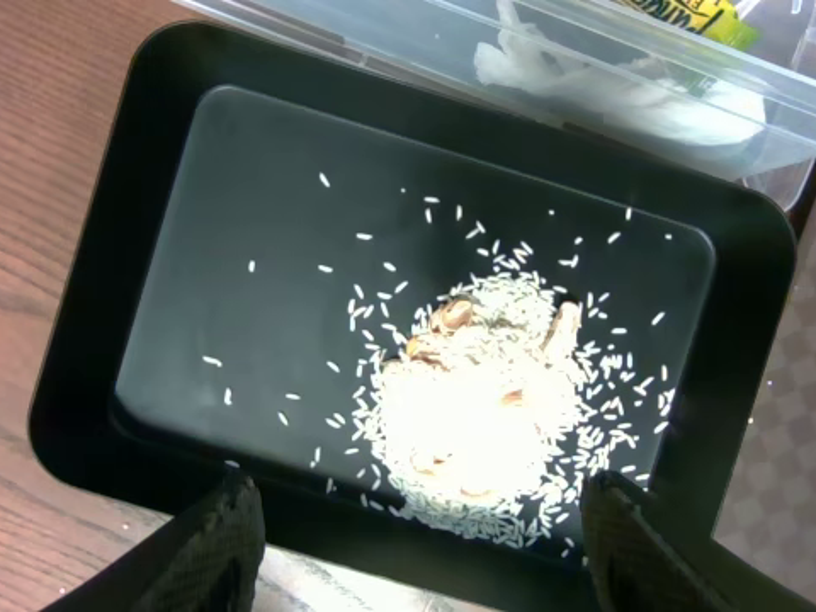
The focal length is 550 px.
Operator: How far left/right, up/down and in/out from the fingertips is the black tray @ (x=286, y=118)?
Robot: 5.8 cm left, 4.0 cm up, 18.9 cm forward
